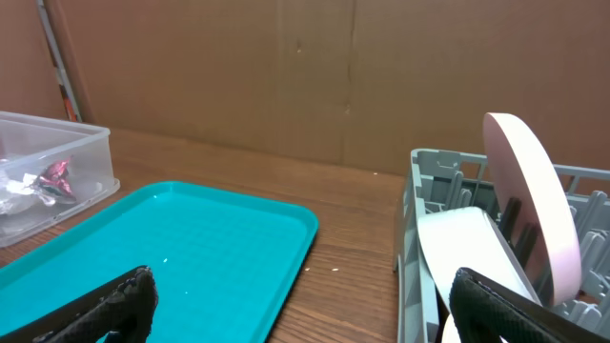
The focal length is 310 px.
[request] How far in front of the tool tip does the dish rack at 448,185 sit along the gripper's axis, ignoring sideways offset?
Options: 618 mm | 1109 mm | 192 mm | 344 mm
[reply] 344 mm
[request] Please report the distance between the fingertips and the teal tray at 221,241.
Options: 691 mm | 337 mm | 1417 mm
[reply] 337 mm
[request] If the gripper were to line up with the dish rack at 448,185, would it shift left or right?
Options: right | left
[reply] right
